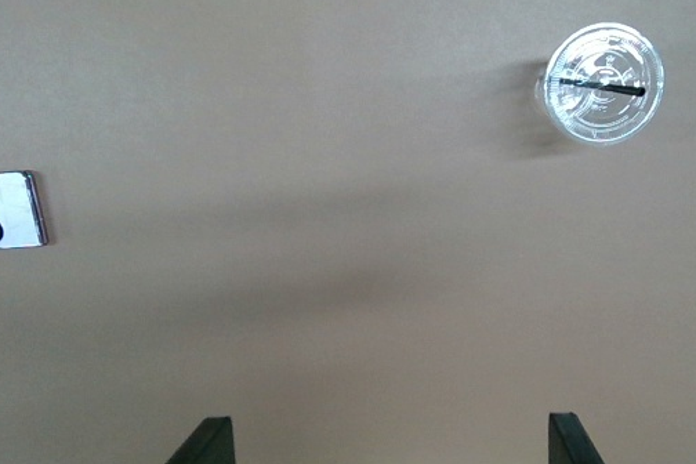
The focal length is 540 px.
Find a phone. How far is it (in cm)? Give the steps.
Location: (11, 211)
Edges: (15, 171), (15, 247)
Size in the image = 247 - 171 = 76 px
Physical size ≈ 8.8 cm
Depth = focal length × physical size / size in the image = 540 × 8.8 / 76 = 62.5 cm
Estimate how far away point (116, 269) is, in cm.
63.0
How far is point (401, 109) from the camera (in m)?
0.584
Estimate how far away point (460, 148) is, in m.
0.593
